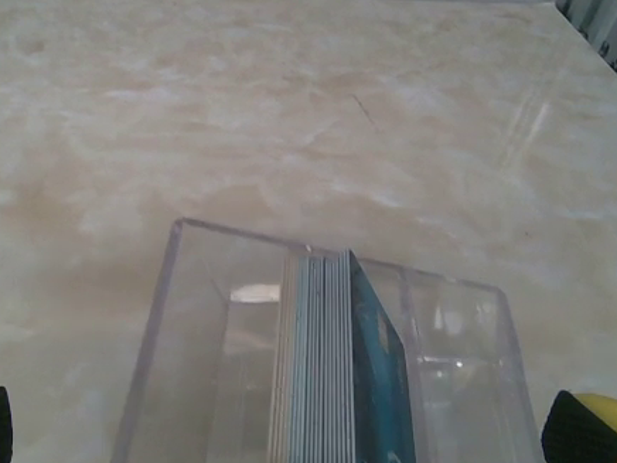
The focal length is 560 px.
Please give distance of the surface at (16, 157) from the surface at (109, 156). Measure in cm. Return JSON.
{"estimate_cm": 4.3}
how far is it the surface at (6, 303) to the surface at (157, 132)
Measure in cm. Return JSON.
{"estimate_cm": 11.5}
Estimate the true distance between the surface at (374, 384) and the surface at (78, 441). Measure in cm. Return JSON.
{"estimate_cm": 9.8}
